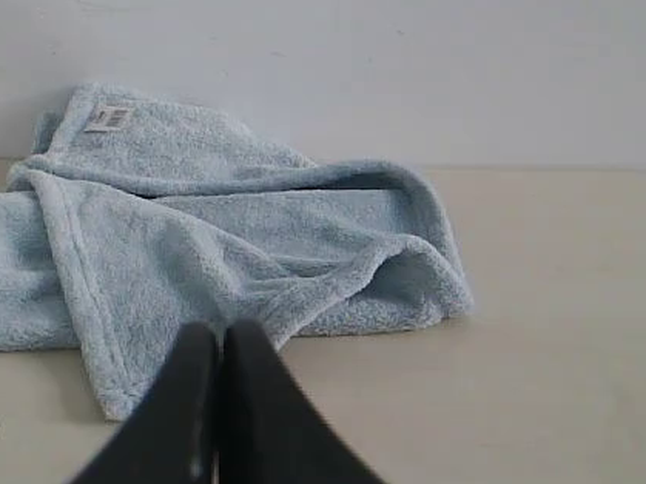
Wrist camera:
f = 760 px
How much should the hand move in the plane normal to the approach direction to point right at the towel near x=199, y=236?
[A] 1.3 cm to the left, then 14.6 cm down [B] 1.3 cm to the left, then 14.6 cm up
[A] 1.3 cm to the left, then 14.6 cm down

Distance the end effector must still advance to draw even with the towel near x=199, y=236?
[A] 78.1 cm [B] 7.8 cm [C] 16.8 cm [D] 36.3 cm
[D] 36.3 cm

